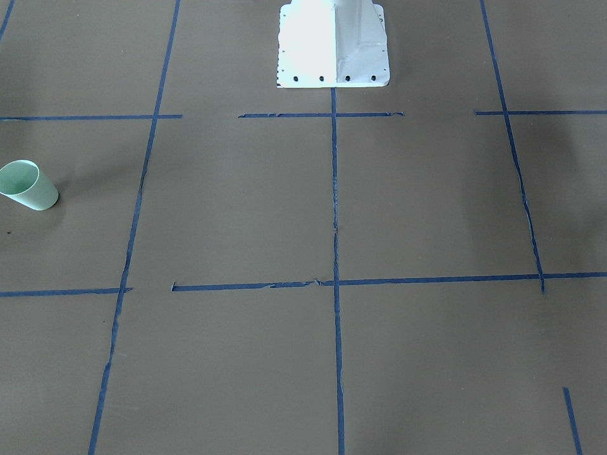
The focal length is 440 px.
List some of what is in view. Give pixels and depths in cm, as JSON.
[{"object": "green plastic cup", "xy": [23, 181], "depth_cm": 84.8}]
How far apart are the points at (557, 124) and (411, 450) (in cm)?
76.8
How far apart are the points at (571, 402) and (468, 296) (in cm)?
24.8
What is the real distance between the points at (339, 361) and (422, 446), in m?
0.195
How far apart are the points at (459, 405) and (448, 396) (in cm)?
2.3
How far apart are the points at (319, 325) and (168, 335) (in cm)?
26.8
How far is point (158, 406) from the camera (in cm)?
73.2
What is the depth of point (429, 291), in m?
0.835
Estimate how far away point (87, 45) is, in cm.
105.2
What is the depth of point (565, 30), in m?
1.136
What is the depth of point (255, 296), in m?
0.815
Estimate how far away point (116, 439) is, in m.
0.710
